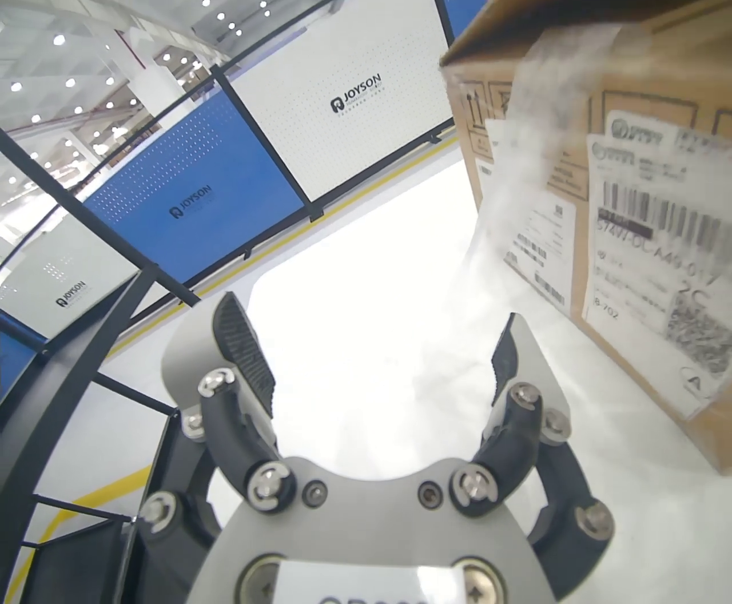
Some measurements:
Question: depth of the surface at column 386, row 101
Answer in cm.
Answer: 197.3 cm.

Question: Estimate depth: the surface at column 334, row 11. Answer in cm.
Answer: Depth: 161.4 cm.

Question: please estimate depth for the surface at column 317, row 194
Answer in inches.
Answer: Around 90.2 in.

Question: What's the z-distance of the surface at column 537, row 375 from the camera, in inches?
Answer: 3.8 in from the camera.

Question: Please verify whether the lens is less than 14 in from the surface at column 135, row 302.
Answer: No

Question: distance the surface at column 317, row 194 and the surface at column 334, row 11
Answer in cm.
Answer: Estimated: 117.2 cm.

